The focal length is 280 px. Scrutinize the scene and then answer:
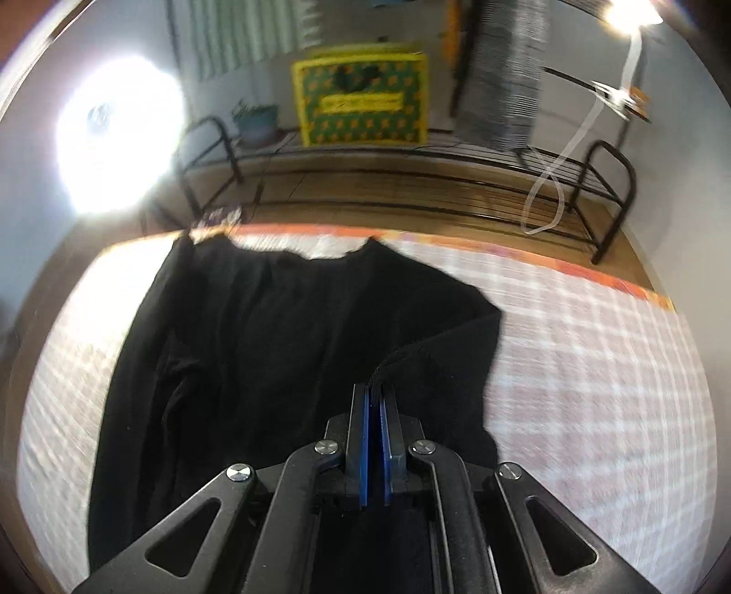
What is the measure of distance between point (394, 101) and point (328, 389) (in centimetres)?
69.1

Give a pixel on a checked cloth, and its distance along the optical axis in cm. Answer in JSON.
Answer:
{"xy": [593, 366], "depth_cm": 21.2}

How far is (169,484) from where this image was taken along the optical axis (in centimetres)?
14.9

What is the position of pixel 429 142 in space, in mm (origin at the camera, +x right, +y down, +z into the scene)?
(188, -514, 714)

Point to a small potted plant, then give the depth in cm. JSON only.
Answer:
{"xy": [258, 121], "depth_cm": 69.6}

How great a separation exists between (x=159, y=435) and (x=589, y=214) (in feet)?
4.436

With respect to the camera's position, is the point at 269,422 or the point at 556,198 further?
the point at 556,198

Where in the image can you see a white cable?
(562,155)

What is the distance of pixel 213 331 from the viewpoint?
0.239 metres

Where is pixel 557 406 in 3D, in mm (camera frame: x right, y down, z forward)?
(165, 78, 195)

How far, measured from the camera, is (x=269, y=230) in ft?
1.143

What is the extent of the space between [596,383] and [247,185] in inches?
48.97

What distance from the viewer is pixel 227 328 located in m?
0.240

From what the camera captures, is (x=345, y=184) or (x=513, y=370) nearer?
(x=513, y=370)

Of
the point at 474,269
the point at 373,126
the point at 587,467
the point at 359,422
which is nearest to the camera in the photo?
the point at 359,422

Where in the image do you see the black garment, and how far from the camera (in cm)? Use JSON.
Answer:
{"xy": [274, 347], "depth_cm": 22.8}

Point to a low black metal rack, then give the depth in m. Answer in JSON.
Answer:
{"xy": [457, 155], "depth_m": 0.642}

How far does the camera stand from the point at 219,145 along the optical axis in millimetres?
845

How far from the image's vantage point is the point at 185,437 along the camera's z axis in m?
0.172

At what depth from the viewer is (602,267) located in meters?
0.728

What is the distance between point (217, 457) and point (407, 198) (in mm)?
906

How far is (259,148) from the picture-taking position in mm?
759
